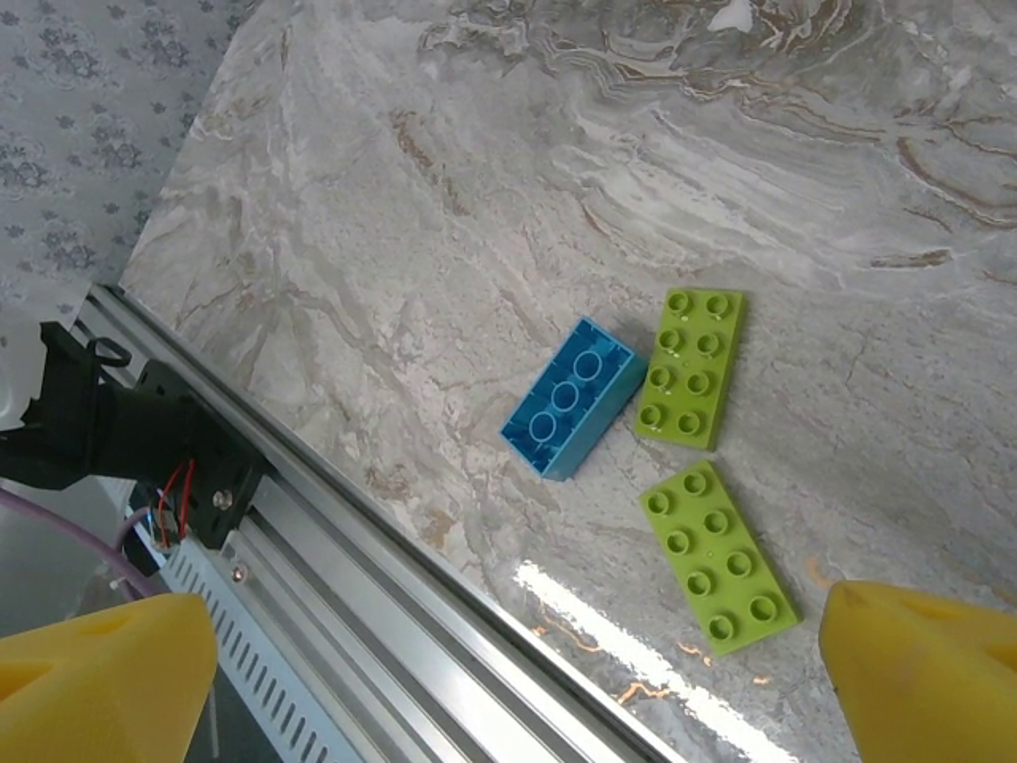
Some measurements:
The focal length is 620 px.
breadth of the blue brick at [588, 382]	3.6 cm.
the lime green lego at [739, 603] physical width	3.0 cm.
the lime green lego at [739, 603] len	6.2 cm.
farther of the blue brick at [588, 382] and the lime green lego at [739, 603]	The blue brick.
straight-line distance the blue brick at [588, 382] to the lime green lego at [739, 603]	10.0 cm.
